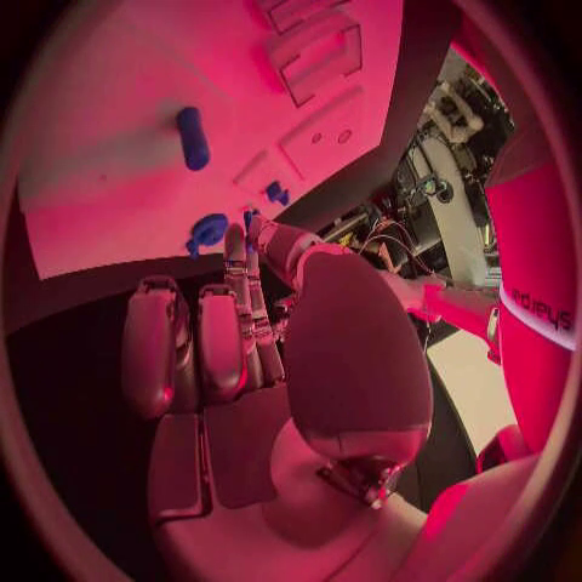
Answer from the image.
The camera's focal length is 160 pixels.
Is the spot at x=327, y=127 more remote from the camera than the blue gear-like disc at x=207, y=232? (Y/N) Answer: N
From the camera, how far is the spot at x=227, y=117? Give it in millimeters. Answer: 99 mm
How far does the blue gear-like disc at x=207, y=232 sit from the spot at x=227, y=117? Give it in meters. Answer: 0.152 m
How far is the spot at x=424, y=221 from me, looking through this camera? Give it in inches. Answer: 42.5 in
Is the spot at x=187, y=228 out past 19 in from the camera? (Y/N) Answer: N
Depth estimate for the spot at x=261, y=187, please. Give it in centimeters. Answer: 21.7 cm
